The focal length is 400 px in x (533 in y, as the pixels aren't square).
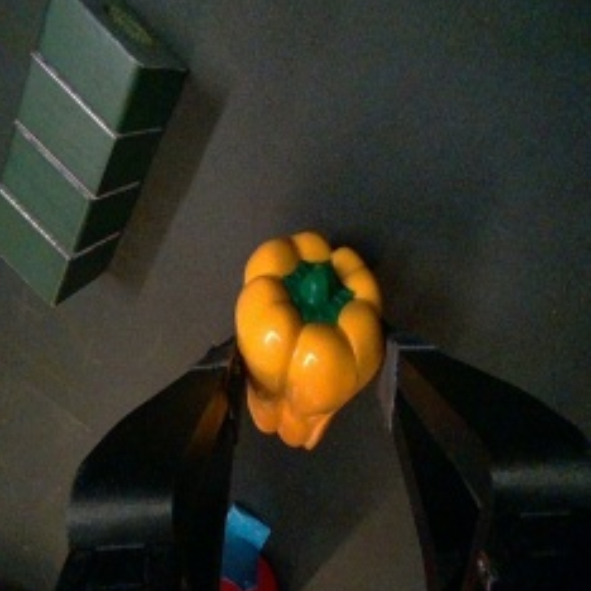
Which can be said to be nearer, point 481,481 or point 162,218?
point 481,481

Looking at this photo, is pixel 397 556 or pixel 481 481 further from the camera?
pixel 397 556

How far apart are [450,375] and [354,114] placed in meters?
0.089

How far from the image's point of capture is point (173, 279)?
0.612 ft

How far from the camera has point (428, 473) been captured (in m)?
0.111

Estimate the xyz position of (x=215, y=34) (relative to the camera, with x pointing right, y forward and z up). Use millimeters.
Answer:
(-31, 156, 77)

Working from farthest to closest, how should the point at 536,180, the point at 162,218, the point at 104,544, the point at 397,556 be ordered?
the point at 397,556 → the point at 162,218 → the point at 536,180 → the point at 104,544

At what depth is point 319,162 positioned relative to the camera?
16.2cm

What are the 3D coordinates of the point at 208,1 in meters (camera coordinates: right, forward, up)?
(-0.034, 0.153, 0.086)

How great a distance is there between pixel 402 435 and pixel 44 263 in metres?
0.140

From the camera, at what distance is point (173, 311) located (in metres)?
0.191

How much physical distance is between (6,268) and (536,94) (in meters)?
0.247

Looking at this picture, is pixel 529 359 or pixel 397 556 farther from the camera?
pixel 397 556

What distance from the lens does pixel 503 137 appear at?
14.9 centimetres

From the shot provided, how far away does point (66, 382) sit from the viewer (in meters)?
0.214

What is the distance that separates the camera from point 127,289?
0.192 metres

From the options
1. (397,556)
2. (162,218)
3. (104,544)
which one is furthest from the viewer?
(397,556)

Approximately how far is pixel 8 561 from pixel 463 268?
0.319 m

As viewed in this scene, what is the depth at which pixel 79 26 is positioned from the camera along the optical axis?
0.409ft

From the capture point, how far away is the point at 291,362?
12.0 cm

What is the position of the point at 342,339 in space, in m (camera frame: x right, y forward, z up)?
(0.014, 0.120, -0.010)

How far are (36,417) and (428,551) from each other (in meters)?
0.221

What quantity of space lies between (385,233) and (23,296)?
0.184m
